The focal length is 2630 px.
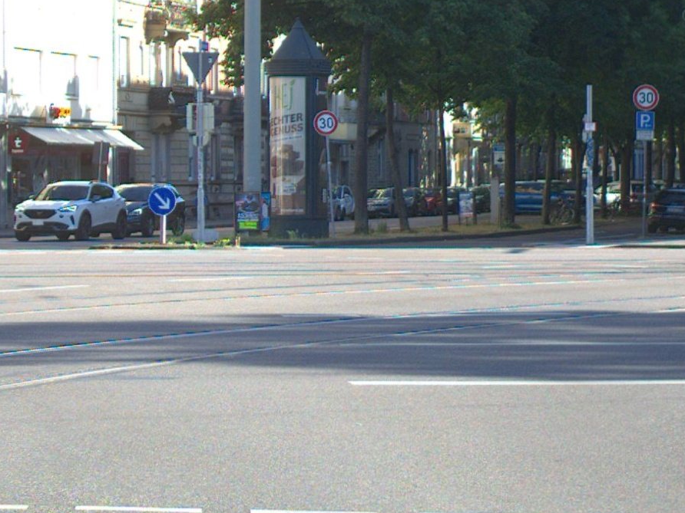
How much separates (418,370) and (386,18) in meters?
50.2

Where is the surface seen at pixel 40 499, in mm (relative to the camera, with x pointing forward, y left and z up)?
(11215, 1288, -1032)

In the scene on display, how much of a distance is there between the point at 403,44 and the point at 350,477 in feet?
203

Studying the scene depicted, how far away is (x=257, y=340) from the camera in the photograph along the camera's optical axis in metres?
20.6

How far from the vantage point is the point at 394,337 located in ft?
69.4

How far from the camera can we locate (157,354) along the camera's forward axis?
18959mm

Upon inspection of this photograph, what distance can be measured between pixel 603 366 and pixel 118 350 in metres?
3.61

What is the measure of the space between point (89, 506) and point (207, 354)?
807 centimetres

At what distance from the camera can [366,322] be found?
75.5ft

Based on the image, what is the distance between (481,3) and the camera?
68.3 meters

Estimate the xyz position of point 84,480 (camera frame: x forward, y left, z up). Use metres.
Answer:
(11.86, 1.17, -1.01)

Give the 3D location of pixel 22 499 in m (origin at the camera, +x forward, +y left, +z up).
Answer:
(11.19, 1.36, -1.03)

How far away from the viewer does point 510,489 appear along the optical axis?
11892 millimetres

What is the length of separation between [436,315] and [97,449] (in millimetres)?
11462

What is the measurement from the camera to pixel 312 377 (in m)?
17.4

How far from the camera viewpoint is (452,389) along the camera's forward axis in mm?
16771

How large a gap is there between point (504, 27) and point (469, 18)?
1.17 metres

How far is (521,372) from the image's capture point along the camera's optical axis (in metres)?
18.1
